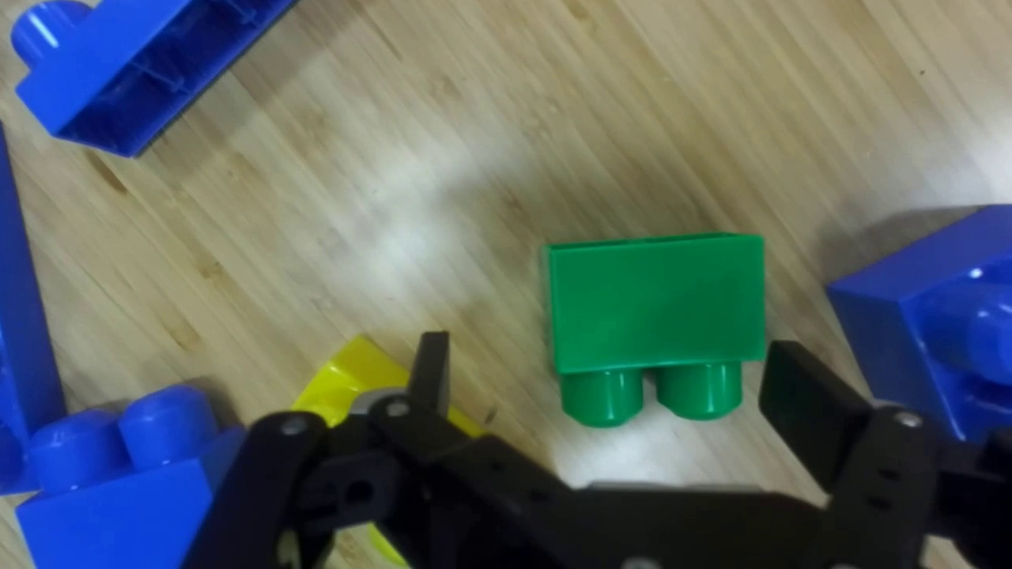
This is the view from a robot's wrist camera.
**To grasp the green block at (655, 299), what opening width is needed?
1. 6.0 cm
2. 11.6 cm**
1

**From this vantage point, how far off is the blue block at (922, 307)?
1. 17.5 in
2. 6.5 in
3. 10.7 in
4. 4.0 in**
2

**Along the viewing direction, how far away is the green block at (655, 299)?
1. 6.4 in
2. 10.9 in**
1

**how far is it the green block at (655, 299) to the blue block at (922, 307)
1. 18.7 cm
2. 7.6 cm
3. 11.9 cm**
2

